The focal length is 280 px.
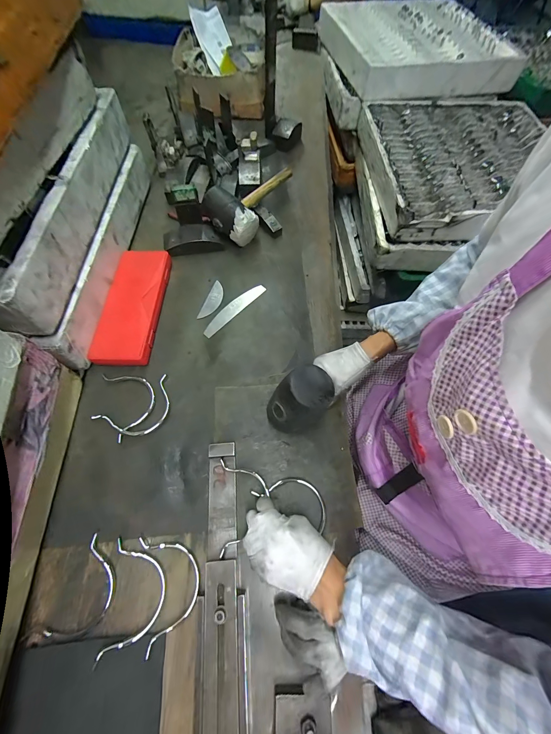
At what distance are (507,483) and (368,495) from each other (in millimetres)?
365

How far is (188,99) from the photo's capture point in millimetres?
806

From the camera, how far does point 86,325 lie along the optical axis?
48.7 cm

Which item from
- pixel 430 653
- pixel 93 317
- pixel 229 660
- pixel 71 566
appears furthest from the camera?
pixel 93 317

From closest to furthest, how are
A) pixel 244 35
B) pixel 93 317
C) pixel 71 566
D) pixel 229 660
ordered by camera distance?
pixel 229 660
pixel 71 566
pixel 93 317
pixel 244 35

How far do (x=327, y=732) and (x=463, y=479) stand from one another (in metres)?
0.329

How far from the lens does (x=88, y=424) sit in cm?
46.1

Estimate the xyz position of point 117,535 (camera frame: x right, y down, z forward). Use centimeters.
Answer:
(-22.3, 23.7, 39.9)

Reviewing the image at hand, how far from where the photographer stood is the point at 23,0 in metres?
0.338

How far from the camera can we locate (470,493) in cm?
23.9

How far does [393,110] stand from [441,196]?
45.9cm

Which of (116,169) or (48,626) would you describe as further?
(116,169)

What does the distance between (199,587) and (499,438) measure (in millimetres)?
390

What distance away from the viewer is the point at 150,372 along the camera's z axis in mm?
498

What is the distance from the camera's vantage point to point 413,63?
3.043 feet

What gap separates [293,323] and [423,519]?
0.379m

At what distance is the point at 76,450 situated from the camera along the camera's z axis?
45.3 cm

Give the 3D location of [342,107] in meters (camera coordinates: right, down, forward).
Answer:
(0.237, -0.913, 0.996)

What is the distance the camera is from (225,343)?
1.726ft

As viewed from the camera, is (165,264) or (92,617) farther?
(165,264)

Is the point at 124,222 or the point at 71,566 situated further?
the point at 124,222

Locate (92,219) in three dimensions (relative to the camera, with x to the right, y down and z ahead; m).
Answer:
(-0.328, -0.265, 0.507)

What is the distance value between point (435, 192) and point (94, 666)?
114.2 cm
